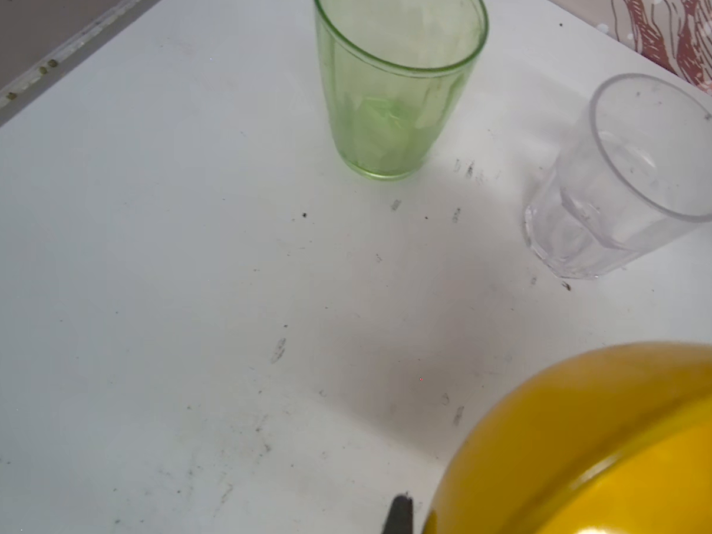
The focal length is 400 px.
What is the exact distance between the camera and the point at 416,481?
0.190 m

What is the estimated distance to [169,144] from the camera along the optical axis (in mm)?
258

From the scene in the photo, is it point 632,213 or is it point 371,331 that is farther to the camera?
point 371,331

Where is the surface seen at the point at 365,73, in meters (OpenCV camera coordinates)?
(0.006, -0.079, 0.180)

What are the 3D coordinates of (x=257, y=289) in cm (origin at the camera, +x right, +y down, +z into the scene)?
(-5.0, 1.2, 22.6)

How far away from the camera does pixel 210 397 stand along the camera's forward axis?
20.2cm

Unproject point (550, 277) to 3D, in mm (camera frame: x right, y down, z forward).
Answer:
(128, 6, 242)

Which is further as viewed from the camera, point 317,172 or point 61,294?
point 317,172

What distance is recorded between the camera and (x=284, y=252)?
0.771 ft

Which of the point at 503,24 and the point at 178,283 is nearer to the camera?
the point at 178,283

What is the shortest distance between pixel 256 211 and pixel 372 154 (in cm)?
7.4

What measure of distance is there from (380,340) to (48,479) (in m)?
0.150

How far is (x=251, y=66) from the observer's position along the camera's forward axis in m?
0.287

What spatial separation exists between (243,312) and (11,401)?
98 millimetres

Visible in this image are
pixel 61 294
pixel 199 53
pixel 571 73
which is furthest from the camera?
pixel 571 73

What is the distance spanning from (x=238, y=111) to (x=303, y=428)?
0.186 m

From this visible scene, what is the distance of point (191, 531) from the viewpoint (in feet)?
0.592

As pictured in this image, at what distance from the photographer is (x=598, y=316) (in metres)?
0.233

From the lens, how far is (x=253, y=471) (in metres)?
0.190

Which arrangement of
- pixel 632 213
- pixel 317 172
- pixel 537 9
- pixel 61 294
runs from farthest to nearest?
1. pixel 537 9
2. pixel 317 172
3. pixel 61 294
4. pixel 632 213

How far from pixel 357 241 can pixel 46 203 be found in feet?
0.520

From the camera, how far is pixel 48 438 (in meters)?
0.193

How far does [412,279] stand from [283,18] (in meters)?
0.206
